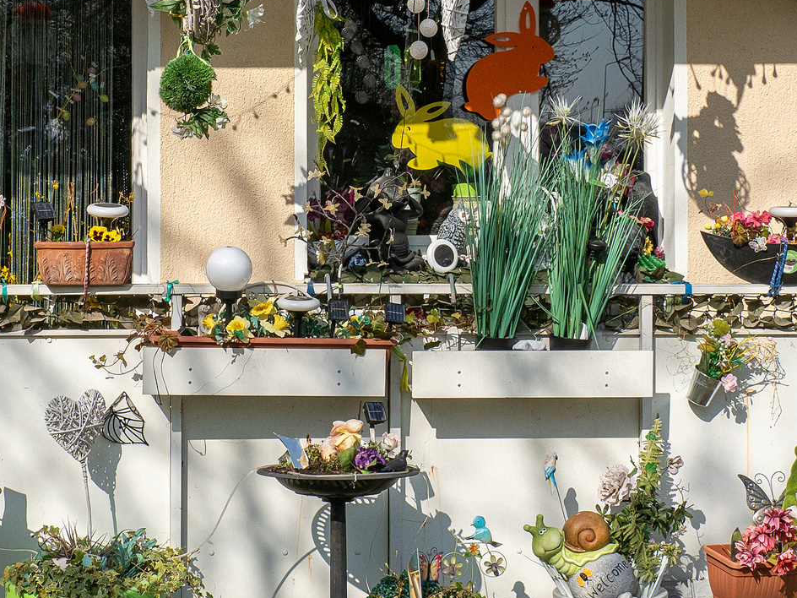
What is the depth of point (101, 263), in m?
3.590
